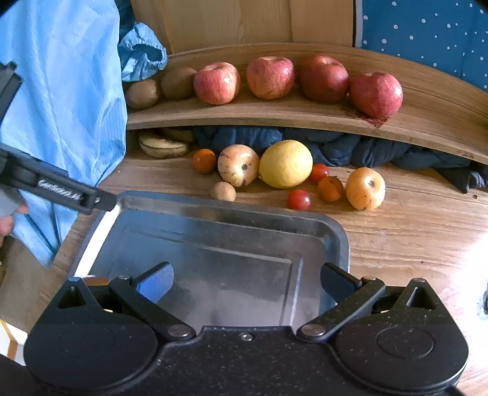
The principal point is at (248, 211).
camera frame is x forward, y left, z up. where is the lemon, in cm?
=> (23.8, -4.1, 5.0)
